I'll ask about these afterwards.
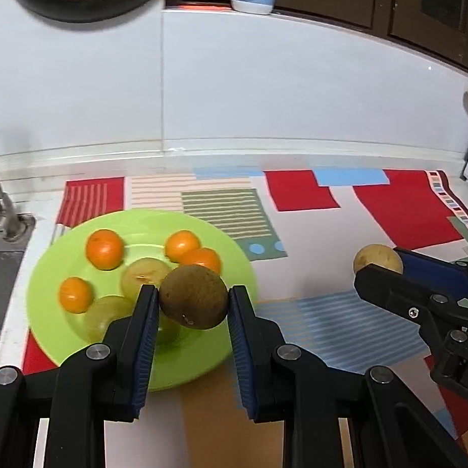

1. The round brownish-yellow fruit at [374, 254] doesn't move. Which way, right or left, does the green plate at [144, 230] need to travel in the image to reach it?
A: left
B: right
B
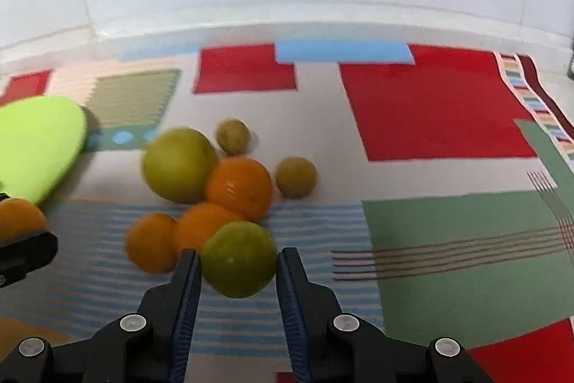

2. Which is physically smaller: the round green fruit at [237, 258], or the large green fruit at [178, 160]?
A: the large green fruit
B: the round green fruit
B
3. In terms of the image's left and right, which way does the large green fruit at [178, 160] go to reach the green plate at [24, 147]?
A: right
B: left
B
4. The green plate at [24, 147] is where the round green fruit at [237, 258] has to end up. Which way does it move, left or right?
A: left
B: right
A
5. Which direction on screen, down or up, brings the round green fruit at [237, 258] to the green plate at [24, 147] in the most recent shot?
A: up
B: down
A
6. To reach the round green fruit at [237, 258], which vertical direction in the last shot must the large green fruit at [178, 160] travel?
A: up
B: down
B
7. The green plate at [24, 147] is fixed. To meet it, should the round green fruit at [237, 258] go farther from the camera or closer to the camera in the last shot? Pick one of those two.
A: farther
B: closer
A
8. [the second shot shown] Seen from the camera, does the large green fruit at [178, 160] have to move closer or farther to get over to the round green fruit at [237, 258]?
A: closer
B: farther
A
